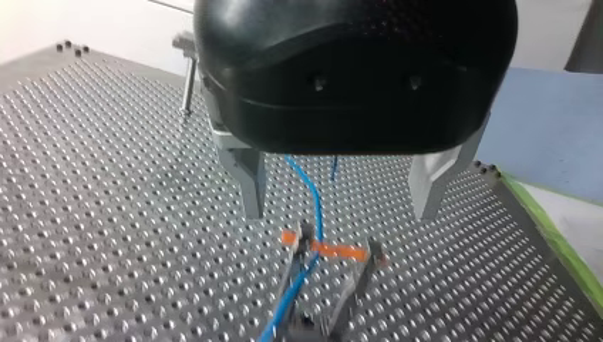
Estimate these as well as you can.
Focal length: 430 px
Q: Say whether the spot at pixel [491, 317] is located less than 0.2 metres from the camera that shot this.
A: no
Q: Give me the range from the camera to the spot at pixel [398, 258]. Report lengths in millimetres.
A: 477 millimetres
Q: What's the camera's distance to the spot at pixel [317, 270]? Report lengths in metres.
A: 0.417 metres
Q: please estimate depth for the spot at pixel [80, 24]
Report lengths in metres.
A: 1.058 metres
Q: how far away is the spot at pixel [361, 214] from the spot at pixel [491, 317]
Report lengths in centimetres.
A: 18.1 centimetres
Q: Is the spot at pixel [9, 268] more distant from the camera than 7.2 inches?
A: yes
